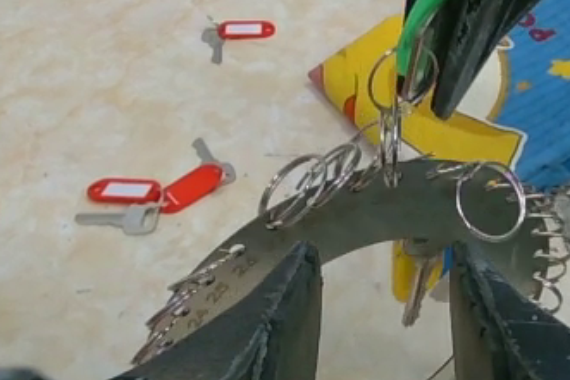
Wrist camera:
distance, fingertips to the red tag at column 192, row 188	31 cm.
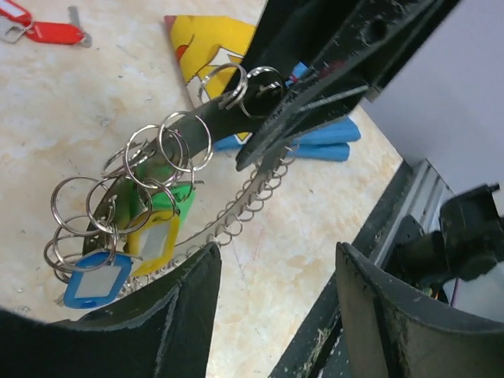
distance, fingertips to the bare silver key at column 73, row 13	35 cm.
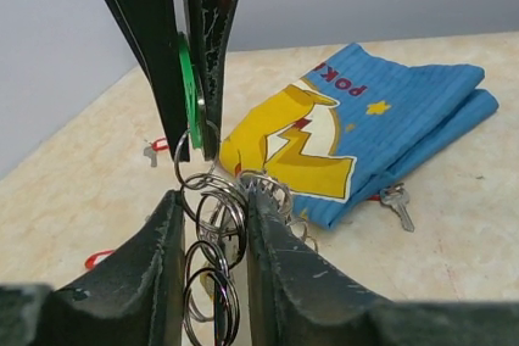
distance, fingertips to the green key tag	4 cm.
